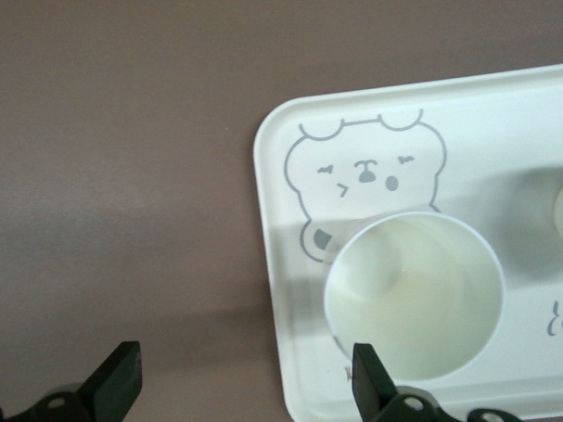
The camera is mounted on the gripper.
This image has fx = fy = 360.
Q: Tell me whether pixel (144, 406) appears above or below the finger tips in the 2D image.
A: below
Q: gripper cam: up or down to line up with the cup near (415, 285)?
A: up
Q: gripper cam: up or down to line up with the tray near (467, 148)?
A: up
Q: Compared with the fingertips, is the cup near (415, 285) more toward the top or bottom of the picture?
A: top
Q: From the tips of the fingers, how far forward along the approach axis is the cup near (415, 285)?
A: 2.9 inches
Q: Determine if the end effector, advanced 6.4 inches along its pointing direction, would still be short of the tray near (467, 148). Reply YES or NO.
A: NO
